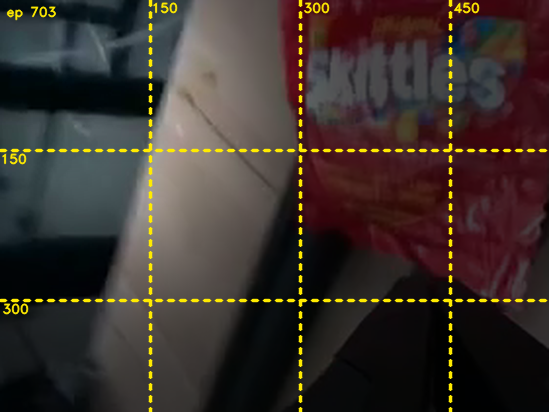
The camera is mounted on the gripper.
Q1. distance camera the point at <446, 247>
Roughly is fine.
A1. about 14cm

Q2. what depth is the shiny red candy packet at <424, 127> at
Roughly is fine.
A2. about 14cm

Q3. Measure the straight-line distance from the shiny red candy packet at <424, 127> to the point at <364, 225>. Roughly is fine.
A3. about 3cm

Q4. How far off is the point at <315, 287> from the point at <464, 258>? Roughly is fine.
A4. about 7cm

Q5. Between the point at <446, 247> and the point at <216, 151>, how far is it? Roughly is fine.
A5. about 14cm

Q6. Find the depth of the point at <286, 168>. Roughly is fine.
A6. about 23cm

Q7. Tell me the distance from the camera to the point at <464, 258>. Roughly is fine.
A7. about 14cm

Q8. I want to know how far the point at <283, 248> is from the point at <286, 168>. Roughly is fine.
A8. about 4cm

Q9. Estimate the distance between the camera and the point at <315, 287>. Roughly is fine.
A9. about 20cm

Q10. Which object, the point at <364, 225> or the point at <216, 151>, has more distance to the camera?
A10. the point at <216, 151>

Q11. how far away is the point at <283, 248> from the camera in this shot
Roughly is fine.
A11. about 20cm

